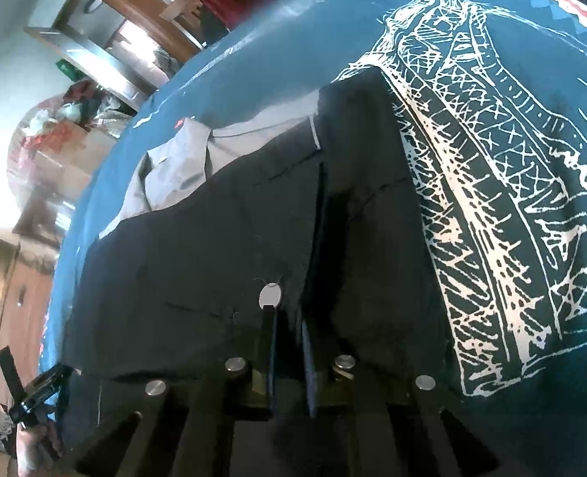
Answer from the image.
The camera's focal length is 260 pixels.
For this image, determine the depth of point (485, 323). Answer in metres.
around 0.073 metres

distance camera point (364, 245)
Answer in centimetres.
around 11.8 centimetres

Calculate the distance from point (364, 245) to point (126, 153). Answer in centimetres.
around 67.3 centimetres

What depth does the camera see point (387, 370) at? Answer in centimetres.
around 8.9 centimetres

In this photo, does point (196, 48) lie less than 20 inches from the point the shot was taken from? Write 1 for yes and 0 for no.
0

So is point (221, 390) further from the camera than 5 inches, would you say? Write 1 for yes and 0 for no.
0

